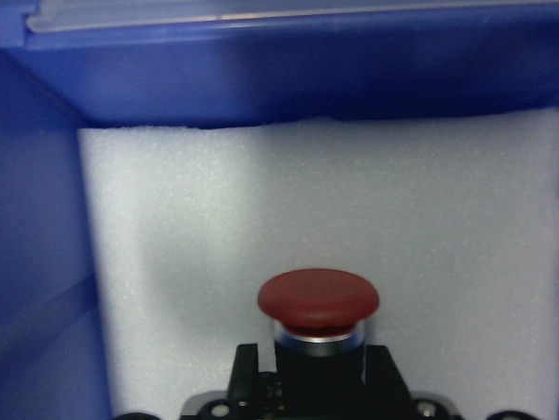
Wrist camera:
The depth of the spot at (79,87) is 5.2 inches.
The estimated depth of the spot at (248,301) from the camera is 6.3 inches.
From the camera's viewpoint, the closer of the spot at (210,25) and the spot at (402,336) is the spot at (210,25).
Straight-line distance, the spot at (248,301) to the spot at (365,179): 2.4 inches.
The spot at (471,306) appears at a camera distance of 6.3 inches.
